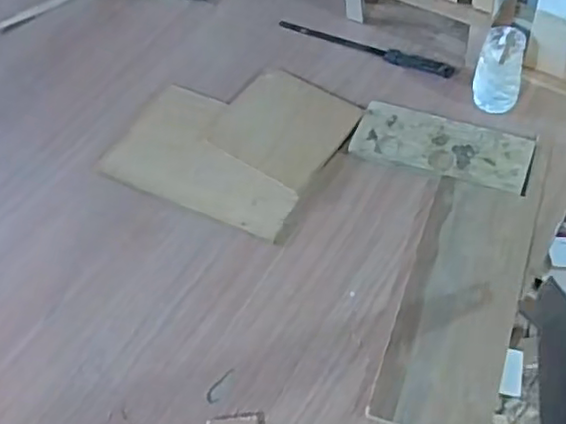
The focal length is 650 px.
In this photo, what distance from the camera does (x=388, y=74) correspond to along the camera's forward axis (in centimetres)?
96.3

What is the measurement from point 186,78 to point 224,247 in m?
0.31

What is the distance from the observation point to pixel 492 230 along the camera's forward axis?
30.82 inches

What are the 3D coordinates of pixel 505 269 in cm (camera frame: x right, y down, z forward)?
(26.7, 7.0, 75.1)

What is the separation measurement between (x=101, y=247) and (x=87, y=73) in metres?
0.33

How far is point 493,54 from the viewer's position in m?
0.84

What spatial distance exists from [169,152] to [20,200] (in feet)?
0.69

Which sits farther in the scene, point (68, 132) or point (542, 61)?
point (68, 132)

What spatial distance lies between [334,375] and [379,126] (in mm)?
351

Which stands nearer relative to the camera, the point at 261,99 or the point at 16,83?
the point at 261,99

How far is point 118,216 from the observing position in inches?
35.20

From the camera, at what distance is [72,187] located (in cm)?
93.2

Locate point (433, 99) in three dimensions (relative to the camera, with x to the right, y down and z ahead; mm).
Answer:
(223, -168, 936)

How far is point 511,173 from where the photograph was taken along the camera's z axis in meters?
0.81

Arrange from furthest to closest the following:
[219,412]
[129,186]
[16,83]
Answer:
[16,83], [129,186], [219,412]

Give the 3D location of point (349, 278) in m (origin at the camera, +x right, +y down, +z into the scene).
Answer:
(0.084, 0.083, 0.802)

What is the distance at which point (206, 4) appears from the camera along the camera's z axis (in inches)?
43.47

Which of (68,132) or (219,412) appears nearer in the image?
(219,412)

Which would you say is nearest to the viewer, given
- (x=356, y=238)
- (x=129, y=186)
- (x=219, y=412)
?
(x=219, y=412)

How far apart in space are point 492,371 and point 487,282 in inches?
4.20

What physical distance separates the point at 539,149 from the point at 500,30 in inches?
6.69

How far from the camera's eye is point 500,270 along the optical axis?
0.75 m

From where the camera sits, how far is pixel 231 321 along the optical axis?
792mm
